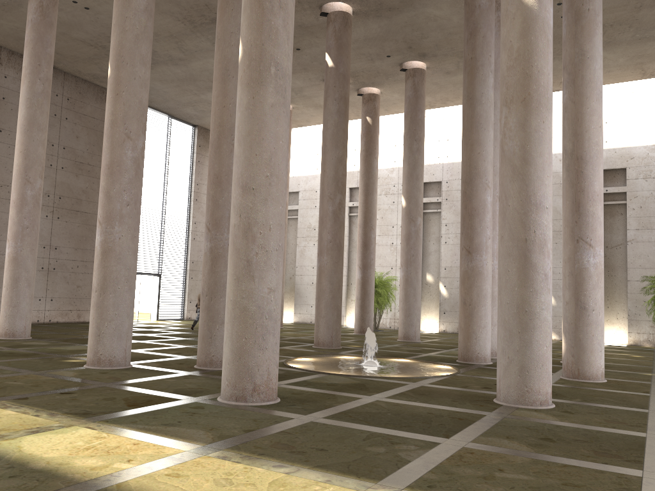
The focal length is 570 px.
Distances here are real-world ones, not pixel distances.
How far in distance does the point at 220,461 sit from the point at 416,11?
16.2 meters

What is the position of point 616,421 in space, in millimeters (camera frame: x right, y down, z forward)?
(3836, 2336, 7519)

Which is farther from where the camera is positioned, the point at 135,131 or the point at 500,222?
the point at 135,131

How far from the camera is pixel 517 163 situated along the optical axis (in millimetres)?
8669

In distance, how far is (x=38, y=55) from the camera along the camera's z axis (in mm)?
16462

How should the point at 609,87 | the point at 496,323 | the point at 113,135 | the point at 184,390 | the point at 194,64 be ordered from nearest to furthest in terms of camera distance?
the point at 184,390 → the point at 113,135 → the point at 496,323 → the point at 194,64 → the point at 609,87

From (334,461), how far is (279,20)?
6.11m

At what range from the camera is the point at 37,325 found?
2144 cm

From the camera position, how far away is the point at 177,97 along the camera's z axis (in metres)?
26.5

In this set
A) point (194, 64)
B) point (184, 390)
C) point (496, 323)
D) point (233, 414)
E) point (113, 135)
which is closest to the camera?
point (233, 414)

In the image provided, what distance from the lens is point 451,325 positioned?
88.0 ft

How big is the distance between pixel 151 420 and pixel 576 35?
11.3m

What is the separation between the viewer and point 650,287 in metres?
20.9

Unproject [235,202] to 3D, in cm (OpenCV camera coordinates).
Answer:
(-132, -61, 808)

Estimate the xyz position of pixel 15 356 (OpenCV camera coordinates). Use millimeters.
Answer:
(-6587, 2340, 11959)

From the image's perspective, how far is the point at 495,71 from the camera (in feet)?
53.4

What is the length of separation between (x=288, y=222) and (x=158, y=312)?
8.72 m

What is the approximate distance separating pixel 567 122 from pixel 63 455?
1128cm

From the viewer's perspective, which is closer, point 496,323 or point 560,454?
point 560,454

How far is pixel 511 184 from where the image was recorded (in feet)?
28.5

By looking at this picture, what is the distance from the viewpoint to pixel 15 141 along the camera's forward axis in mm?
21931

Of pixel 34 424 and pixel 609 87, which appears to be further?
pixel 609 87

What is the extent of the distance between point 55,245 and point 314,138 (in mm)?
14720
